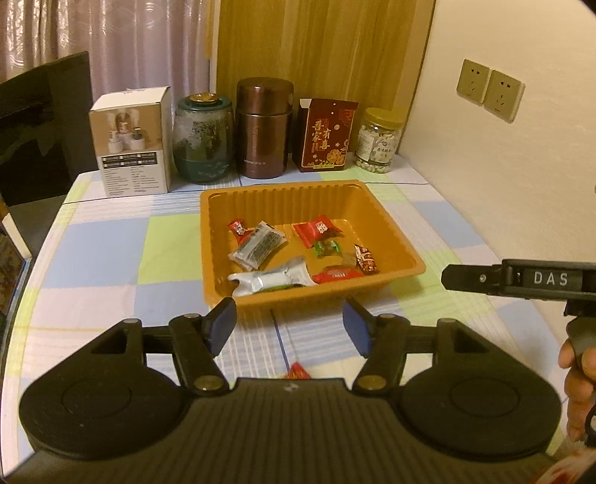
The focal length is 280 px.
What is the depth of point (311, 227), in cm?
42.8
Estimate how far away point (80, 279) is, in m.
0.32
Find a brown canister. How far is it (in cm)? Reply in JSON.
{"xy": [265, 129], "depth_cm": 49.3}
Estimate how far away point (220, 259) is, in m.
0.35
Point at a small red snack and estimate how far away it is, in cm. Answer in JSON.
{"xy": [298, 371], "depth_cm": 27.1}
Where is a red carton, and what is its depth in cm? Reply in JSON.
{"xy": [324, 136], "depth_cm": 54.6}
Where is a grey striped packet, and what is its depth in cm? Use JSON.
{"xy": [259, 246], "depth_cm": 38.7}
